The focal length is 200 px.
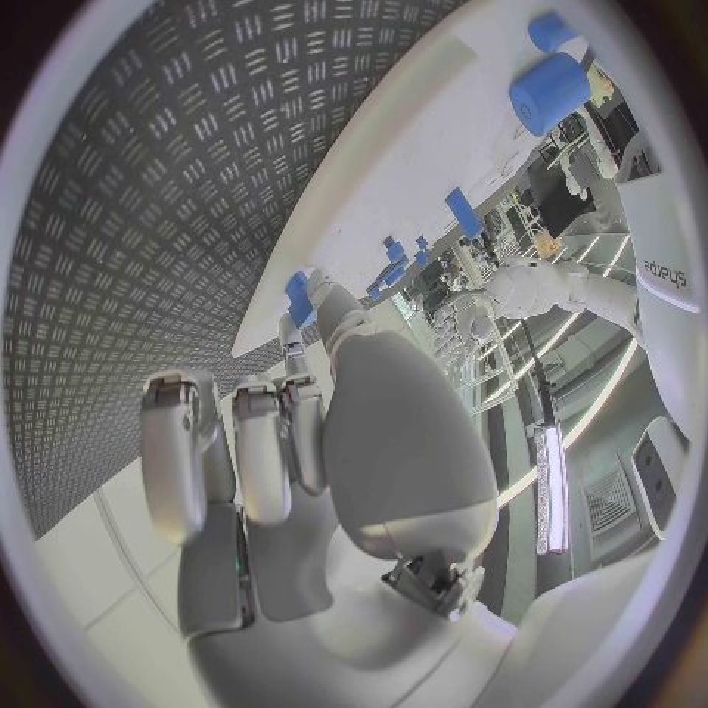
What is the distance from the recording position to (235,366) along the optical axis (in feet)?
0.689

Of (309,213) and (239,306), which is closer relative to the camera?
(309,213)

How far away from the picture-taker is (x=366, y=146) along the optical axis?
0.204ft

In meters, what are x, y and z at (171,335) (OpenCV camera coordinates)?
(-0.102, -0.009, 0.088)

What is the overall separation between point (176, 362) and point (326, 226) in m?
0.126

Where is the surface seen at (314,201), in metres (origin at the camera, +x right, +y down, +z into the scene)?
(-0.015, -0.056, 0.080)

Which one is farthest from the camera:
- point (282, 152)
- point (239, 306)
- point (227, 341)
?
point (227, 341)

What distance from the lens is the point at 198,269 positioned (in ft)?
0.239

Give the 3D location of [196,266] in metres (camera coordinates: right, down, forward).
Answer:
(-0.067, -0.032, 0.071)

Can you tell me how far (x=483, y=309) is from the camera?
380mm

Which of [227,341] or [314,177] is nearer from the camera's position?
[314,177]

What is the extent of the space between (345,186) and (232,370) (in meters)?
0.210

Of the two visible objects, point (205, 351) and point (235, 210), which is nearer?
point (235, 210)

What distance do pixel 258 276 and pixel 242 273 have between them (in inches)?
0.58

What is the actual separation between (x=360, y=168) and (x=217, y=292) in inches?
3.51

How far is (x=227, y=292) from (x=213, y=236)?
0.041 metres

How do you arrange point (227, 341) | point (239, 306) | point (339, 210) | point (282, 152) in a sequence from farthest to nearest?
point (227, 341), point (239, 306), point (339, 210), point (282, 152)

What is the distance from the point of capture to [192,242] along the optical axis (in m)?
0.060

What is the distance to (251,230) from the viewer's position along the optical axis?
0.262ft

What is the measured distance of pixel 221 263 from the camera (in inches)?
3.21

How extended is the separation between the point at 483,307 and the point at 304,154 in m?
0.450

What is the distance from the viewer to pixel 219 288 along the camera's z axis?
0.308 feet

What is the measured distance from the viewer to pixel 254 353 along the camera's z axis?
0.221m
